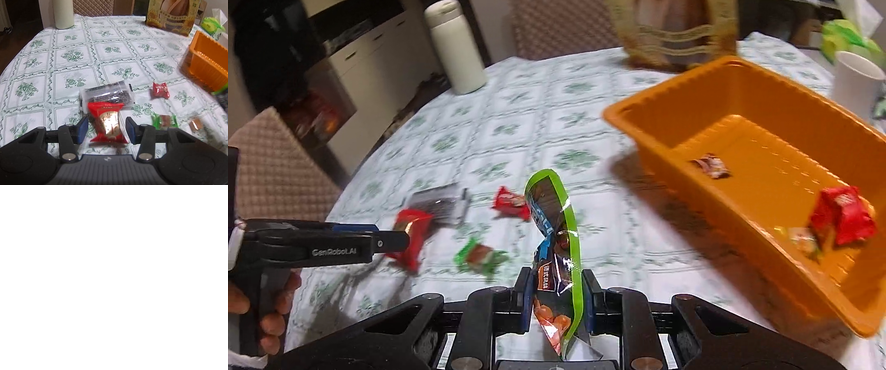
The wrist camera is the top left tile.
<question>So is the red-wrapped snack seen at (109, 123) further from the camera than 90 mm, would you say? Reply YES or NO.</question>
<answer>YES.</answer>
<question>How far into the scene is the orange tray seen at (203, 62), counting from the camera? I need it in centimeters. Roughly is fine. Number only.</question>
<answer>24</answer>
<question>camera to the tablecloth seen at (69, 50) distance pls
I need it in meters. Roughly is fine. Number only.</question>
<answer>0.30</answer>
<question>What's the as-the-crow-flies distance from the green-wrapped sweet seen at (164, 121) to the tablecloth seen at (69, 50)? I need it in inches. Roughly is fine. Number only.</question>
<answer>11</answer>
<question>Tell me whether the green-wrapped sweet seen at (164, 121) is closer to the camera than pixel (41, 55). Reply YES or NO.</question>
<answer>YES.</answer>
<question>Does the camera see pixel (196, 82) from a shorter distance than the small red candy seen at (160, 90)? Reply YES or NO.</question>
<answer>NO.</answer>
